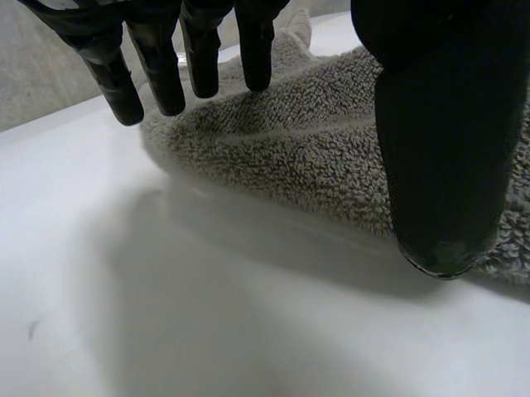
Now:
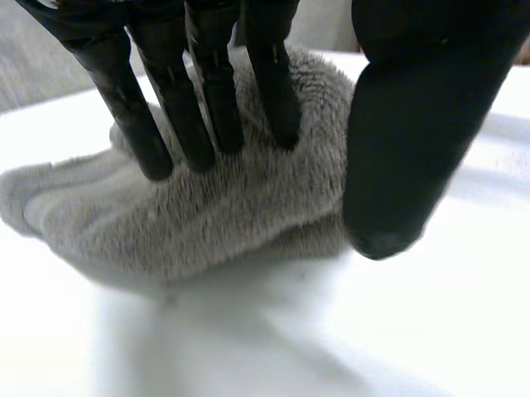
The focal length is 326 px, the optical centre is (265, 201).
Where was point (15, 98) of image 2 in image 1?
[66, 94]
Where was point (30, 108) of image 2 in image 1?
[84, 103]
